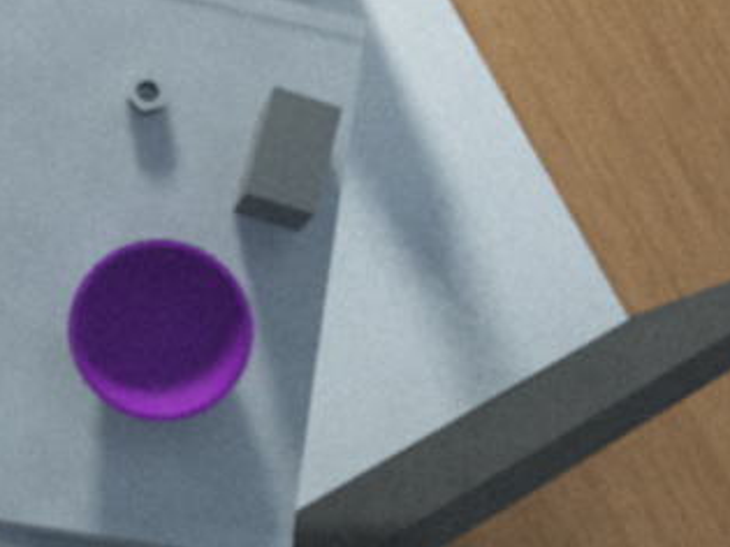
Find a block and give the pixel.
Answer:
(288,158)

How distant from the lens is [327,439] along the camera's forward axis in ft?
3.56

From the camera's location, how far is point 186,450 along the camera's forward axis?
48.8 centimetres

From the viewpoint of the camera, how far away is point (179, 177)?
512 millimetres

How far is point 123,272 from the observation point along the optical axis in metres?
0.48

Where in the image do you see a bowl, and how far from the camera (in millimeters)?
[161,330], 492 millimeters

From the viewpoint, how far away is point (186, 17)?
1.737 ft

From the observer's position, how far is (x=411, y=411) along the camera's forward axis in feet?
3.66

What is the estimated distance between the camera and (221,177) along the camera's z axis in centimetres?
51.8
